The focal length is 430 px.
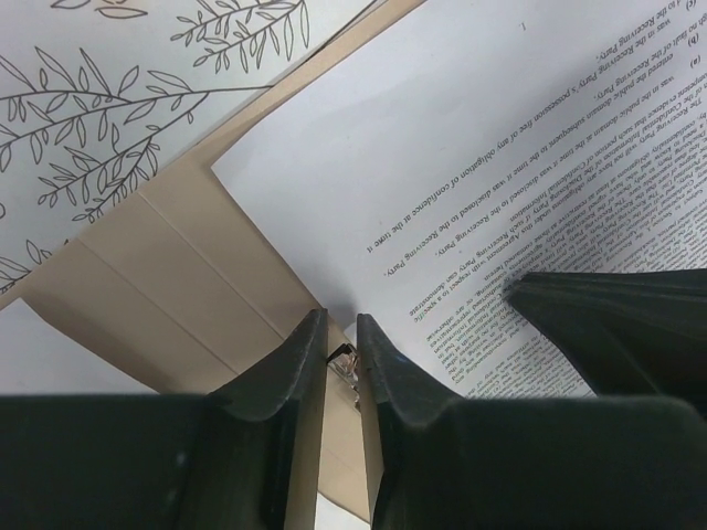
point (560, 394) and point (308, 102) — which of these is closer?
point (308, 102)

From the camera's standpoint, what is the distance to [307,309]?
0.153 m

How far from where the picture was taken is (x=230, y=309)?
0.143m

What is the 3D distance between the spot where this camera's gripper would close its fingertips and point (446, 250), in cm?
4.9

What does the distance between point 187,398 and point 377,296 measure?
0.130 m

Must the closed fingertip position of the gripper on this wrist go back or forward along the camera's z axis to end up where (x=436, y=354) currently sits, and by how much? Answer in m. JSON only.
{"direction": "forward", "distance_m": 0.036}

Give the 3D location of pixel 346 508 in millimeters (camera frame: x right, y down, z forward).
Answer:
(1, 118, 213)

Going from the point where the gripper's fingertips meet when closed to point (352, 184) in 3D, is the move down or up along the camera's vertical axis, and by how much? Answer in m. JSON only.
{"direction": "up", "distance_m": 0.045}

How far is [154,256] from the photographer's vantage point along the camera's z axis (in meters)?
0.127

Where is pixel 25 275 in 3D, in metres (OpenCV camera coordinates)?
(-0.087, 0.002, 0.117)

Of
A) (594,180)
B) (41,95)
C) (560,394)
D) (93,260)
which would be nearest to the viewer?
(41,95)

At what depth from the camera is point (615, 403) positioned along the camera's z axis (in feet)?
0.109

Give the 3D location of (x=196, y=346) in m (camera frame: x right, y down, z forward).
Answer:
(-0.050, 0.026, 0.144)

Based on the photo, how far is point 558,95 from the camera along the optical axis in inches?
5.98

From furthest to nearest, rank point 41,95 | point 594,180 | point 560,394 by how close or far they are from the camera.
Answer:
point 560,394 → point 594,180 → point 41,95

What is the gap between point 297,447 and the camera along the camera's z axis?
0.064 metres

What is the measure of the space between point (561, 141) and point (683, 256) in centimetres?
11.9

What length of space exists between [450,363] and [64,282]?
14.9 cm

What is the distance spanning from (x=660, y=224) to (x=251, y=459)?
0.745ft

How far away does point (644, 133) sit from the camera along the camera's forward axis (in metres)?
0.175

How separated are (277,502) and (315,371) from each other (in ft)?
0.134

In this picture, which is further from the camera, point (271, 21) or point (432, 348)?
point (432, 348)

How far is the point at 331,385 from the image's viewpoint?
6.75 inches

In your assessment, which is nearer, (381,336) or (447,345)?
(381,336)

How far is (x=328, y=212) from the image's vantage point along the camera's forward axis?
14.0cm

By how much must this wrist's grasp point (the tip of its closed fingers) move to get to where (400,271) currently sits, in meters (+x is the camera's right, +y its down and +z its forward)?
(0.022, -0.017, 0.011)
